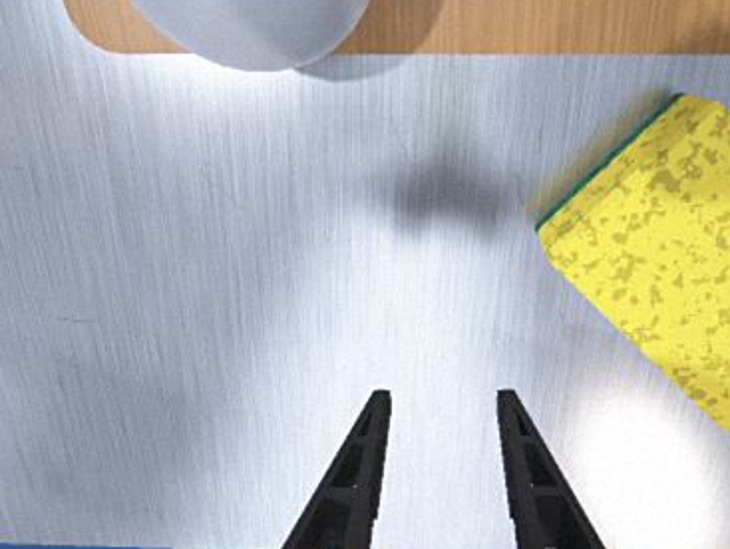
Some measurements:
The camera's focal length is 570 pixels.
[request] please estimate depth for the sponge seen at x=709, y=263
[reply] approx. 172 mm
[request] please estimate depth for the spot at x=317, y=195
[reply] approx. 216 mm
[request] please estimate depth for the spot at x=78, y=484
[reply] approx. 286 mm
